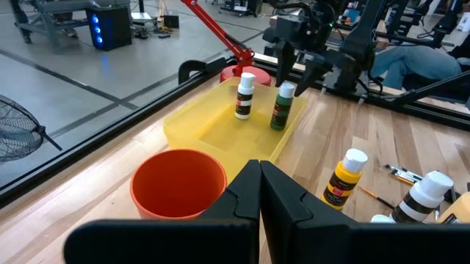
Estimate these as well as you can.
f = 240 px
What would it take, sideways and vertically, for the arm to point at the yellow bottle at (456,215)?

The move is 20.3 cm to the right and 9.7 cm down.

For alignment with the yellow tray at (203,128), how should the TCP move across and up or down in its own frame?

Aligning the claw with the yellow tray at (203,128) in the gripper's own frame takes 8.1 cm to the left and 10.2 cm down.

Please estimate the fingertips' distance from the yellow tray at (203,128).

Roughly 39.2 cm.

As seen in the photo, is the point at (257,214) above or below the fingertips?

The point at (257,214) appears below the fingertips in the photo.

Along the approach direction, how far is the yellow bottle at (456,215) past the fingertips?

9.2 cm forward.

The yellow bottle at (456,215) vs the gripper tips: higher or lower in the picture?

In the picture, the yellow bottle at (456,215) appears lower than the gripper tips.

